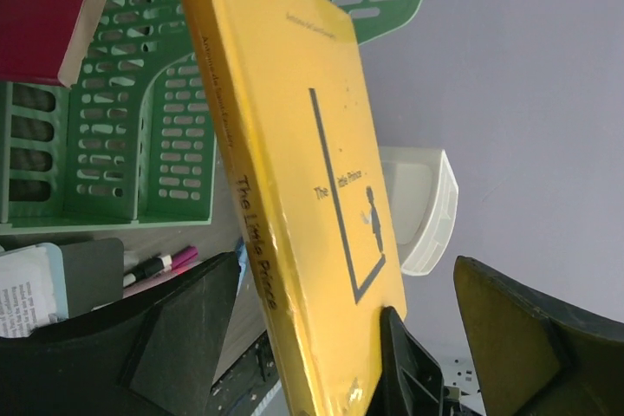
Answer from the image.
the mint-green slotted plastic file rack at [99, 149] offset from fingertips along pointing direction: 14.1 cm
